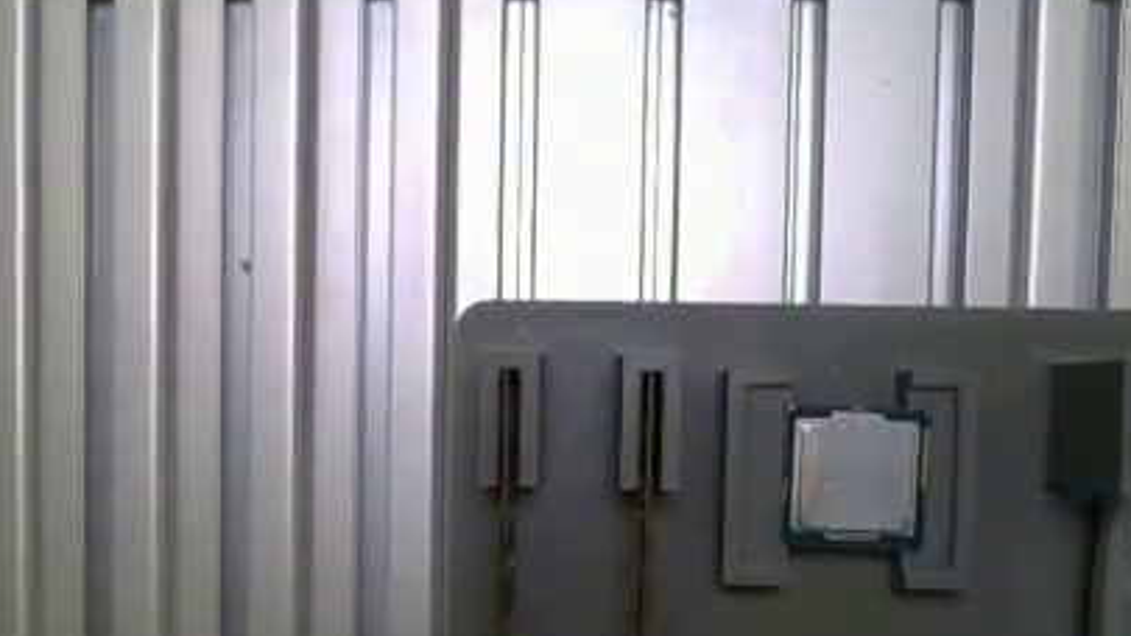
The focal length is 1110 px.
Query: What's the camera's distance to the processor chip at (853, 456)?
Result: 28 cm.
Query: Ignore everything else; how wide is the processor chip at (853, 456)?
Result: 4 cm.
